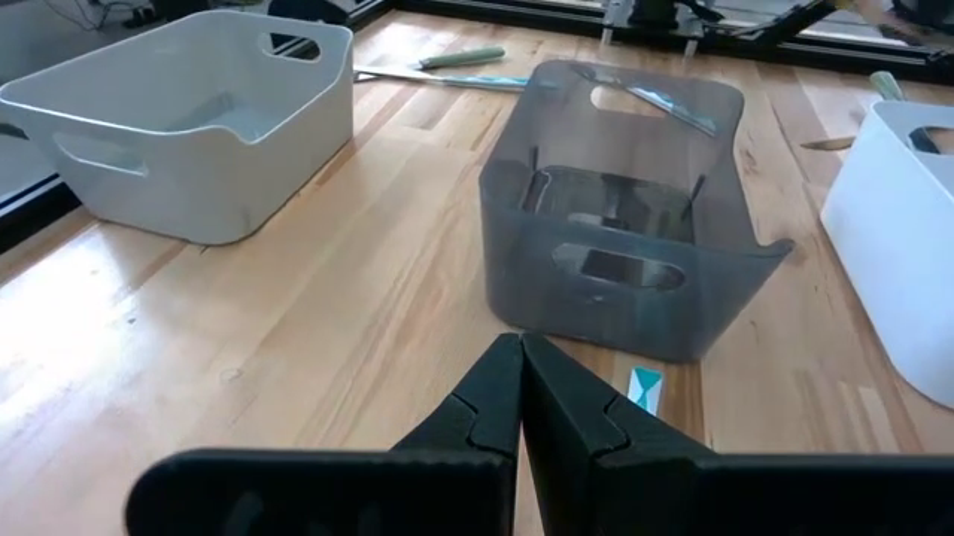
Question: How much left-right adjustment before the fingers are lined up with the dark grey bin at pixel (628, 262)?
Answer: 54mm to the right.

